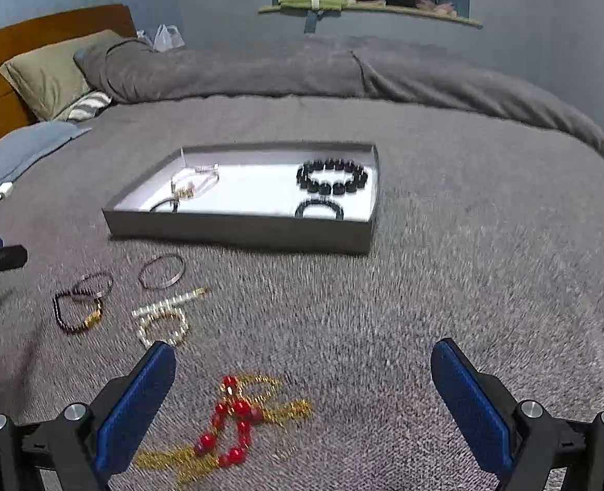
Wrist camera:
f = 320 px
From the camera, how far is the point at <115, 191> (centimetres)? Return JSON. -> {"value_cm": 42.7}
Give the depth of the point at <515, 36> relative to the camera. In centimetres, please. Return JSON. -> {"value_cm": 155.8}
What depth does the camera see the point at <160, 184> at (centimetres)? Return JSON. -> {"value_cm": 41.7}
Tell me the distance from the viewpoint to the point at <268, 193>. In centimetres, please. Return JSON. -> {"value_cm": 37.7}
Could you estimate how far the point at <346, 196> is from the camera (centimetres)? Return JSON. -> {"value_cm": 35.3}
